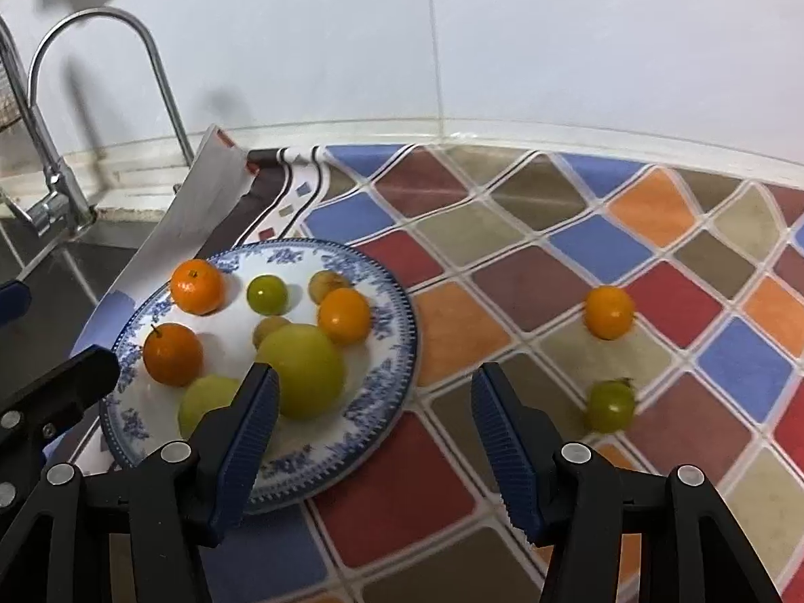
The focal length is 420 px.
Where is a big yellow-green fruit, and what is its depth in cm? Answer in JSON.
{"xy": [310, 368], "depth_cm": 20.1}
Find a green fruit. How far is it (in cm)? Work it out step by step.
Location: (265, 295)
Edge pixels: (245, 295), (287, 295)
Size in pixels = 287 - 245 = 42 px
True size: about 2.9 cm
Depth = focal length * true size / size in pixels = 420 * 2.9 / 42 = 29.0 cm
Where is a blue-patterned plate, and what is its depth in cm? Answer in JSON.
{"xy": [310, 454], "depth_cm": 19.3}
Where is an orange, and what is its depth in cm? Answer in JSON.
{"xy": [197, 285], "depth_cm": 27.8}
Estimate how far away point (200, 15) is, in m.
0.355
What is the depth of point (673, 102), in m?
0.285
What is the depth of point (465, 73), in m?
0.337
